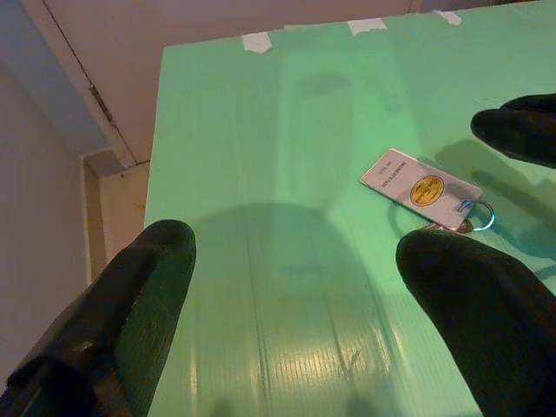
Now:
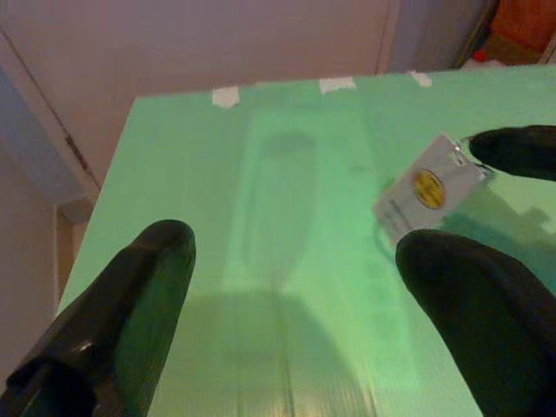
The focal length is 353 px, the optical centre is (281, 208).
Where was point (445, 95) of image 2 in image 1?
[477, 34]
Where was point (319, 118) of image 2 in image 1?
[350, 58]
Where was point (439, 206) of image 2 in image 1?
moved
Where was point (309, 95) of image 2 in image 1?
[340, 36]
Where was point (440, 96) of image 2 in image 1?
[471, 35]
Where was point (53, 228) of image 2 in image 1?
[82, 179]
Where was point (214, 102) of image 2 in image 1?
[246, 48]
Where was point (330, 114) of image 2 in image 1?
[361, 54]
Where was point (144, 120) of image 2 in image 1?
[179, 62]
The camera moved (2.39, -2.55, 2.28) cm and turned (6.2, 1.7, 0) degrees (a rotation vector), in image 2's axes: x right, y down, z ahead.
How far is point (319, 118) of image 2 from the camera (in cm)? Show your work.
Match in image 1: (350, 58)
Lens distortion: small
With the camera's turn undone = (350, 58) rotated by (-6.2, -1.7, 0) degrees = (337, 102)
Disparity in x = 337 − 319 = 18 px
Pixels from centre = 337 − 281 = 56 px
Depth = (focal length × move right − pixels from centre × move ahead) ÷ disparity = (353 × 2.39 − 56 × 2.28) ÷ 18 = (843.67 − 127.68) ÷ 18 = 715.99 ÷ 18 = 39.8 cm
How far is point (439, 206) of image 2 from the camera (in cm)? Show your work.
Match in image 1: it moved, so can't triangulate
Estimated depth ≈ 22.9 cm
